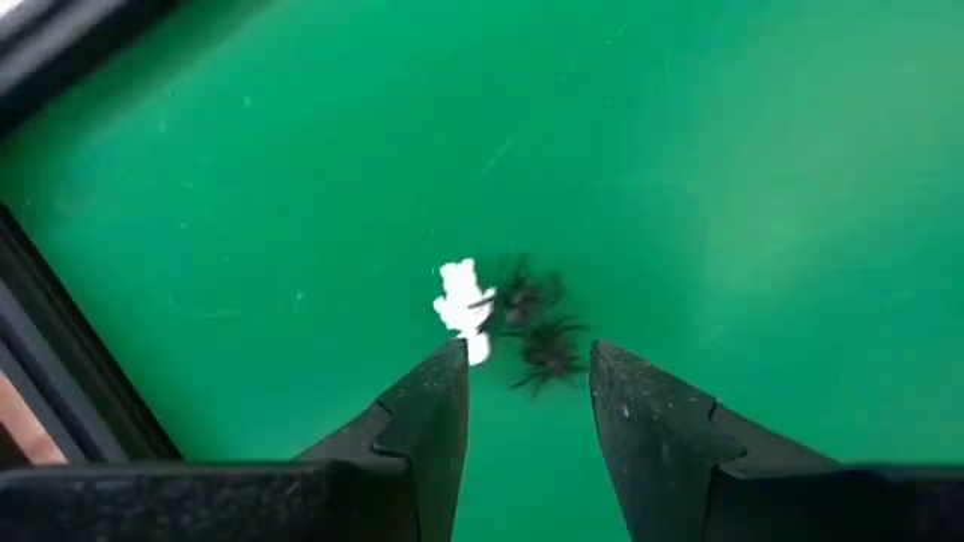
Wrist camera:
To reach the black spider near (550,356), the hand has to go right.
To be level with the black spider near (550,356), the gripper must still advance 2.3 inches.
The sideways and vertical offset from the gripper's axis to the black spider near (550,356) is 0.5 inches right and 1.2 inches down.
